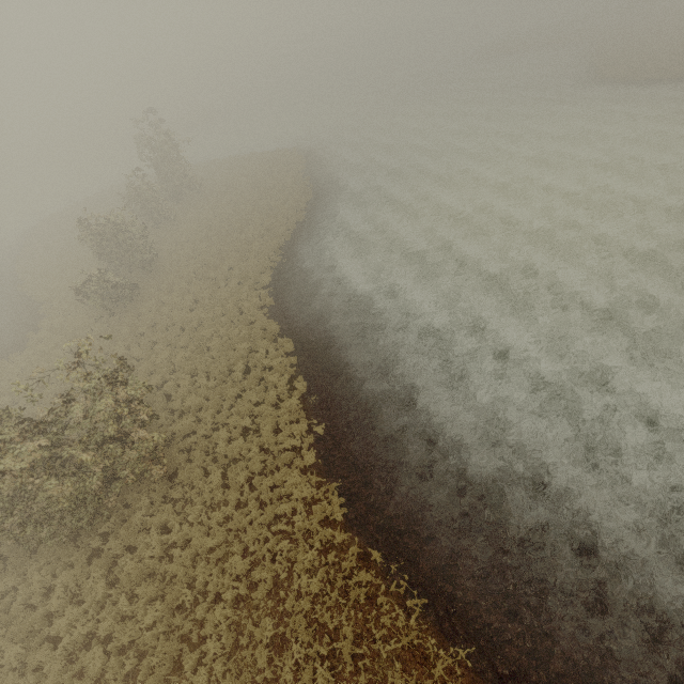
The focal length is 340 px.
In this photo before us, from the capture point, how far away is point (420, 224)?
2355 centimetres

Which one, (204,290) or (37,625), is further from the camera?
(204,290)

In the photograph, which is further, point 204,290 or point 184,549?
point 204,290

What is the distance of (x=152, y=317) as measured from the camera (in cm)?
2094

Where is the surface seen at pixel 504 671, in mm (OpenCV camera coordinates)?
(3781, 7648, 7934)

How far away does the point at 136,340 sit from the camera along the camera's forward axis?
19.7 m

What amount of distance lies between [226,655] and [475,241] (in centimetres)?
2189

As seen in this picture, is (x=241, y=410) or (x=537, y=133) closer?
(x=241, y=410)

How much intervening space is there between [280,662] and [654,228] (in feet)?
84.2

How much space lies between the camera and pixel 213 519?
11547 mm

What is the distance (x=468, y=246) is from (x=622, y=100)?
1090 inches

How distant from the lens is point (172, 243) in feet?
92.4

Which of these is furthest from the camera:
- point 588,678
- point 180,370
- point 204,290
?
point 204,290

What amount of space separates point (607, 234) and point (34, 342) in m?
34.9

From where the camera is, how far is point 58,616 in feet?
34.7

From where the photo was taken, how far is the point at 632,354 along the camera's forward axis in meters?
13.4

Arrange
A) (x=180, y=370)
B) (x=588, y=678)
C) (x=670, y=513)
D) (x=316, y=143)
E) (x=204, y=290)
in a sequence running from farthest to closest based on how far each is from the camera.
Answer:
1. (x=316, y=143)
2. (x=204, y=290)
3. (x=180, y=370)
4. (x=670, y=513)
5. (x=588, y=678)

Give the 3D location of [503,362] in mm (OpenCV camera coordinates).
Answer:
(6706, 863, 14164)
